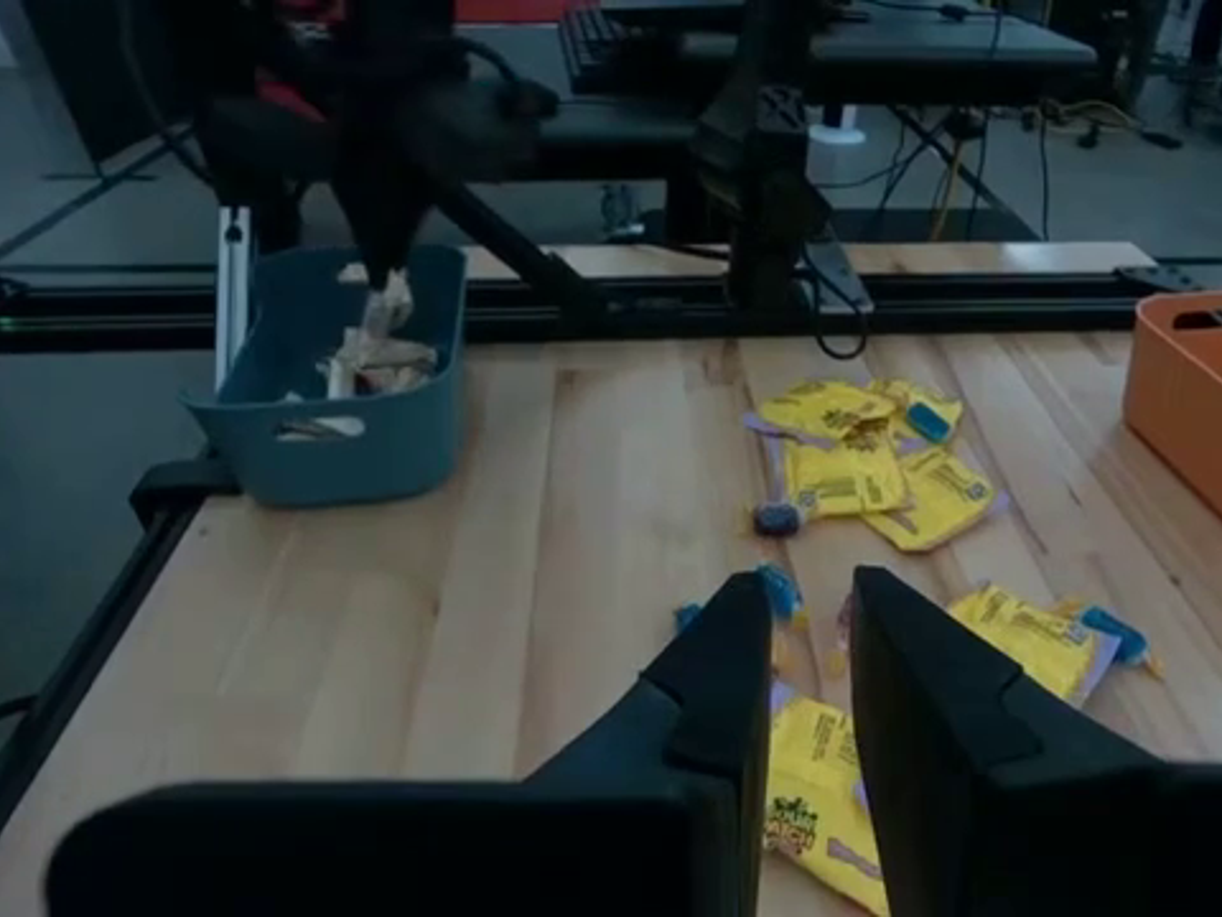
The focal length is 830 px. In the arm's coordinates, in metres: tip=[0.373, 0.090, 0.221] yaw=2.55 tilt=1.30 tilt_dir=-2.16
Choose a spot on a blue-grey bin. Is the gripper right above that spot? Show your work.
Blue-grey bin: at (388, 462)
Going straight down, the gripper lands: below the image
Error right in the image ≈ -0.192 m
Error up in the image ≈ 0.295 m
Image right, in the arm's axes = (cos(yaw), sin(yaw)) = (cos(2.55), sin(2.55)) = (-0.830, 0.558)
Image up, in the arm's axes = (-sin(yaw), cos(yaw)) = (-0.558, -0.830)
Move = error right × image right + error up × image up = -0.192 × (-0.830, 0.558) + 0.295 × (-0.558, -0.830) = (-0.005, -0.352) m
Goal = tip + move = (0.373, 0.090) + (-0.005, -0.352) = (0.368, -0.262) m
Length of the move = √((-0.005)² + (-0.352)²) = 0.352 m
Lined up (within 0.02 m)? 0.352 ≥ 0.02, so no
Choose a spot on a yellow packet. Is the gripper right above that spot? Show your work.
Yellow packet: at (953, 495)
Going straight down, the gripper lands: below the image
Error right in the image ≈ 0.130 m
Error up in the image ≈ 0.304 m
Image right, in the arm's axes = (cos(yaw), sin(yaw)) = (cos(2.55), sin(2.55)) = (-0.830, 0.558)
Image up, in the arm's axes = (-sin(yaw), cos(yaw)) = (-0.558, -0.830)
Move = error right × image right + error up × image up = 0.130 × (-0.830, 0.558) + 0.304 × (-0.558, -0.830) = (-0.278, -0.180) m
Goal = tip + move = (0.373, 0.090) + (-0.278, -0.180) = (0.095, -0.090) m
Length of the move = √((-0.278)² + (-0.180)²) = 0.331 m
Lined up (within 0.02 m)? 0.331 ≥ 0.02, so no
